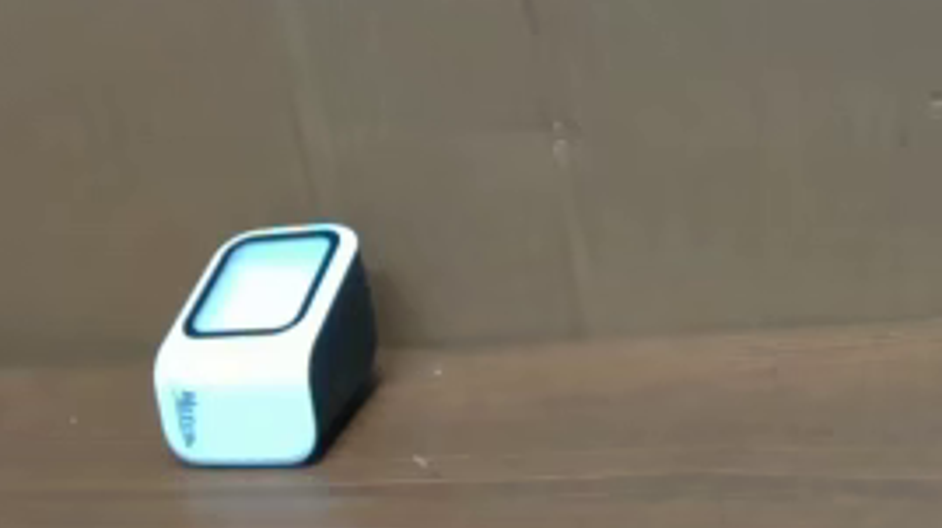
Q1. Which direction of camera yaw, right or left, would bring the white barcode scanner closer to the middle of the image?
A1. left

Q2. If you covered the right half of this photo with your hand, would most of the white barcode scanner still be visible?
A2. yes

